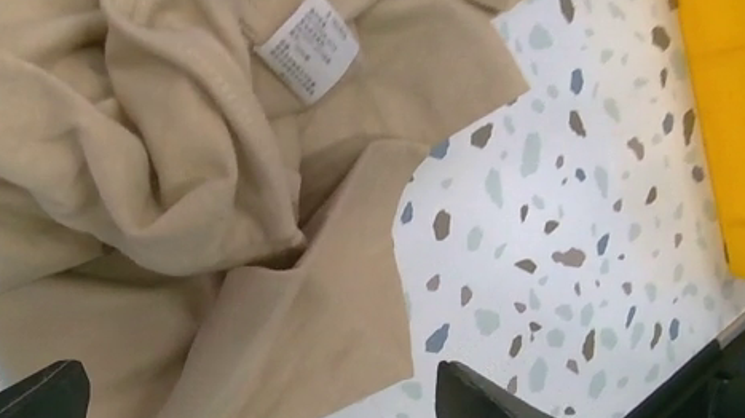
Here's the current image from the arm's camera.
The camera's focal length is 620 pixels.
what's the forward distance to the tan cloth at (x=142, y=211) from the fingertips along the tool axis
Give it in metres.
0.047
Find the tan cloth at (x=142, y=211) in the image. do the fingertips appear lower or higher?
lower
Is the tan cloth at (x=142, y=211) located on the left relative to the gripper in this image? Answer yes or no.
yes
